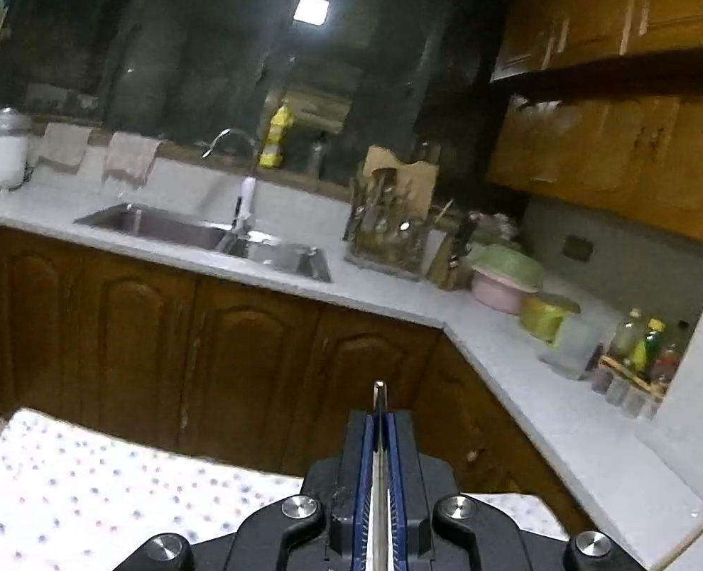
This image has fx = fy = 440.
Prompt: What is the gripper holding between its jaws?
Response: It is holding a thin, shiny metal object upright.

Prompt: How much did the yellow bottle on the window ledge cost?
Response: Can't tell from the photo

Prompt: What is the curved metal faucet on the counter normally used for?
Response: Supplying running water

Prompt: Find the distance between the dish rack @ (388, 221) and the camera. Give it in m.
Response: 1.52m.

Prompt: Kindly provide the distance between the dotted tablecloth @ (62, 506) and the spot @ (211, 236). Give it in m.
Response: 1.20m.

